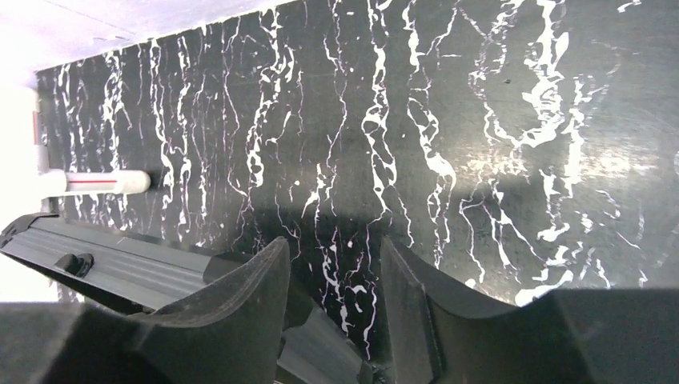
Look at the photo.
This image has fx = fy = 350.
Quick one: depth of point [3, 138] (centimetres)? 67 centimetres
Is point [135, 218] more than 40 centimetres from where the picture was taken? yes
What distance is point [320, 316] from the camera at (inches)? 9 inches
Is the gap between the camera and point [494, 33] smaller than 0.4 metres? yes
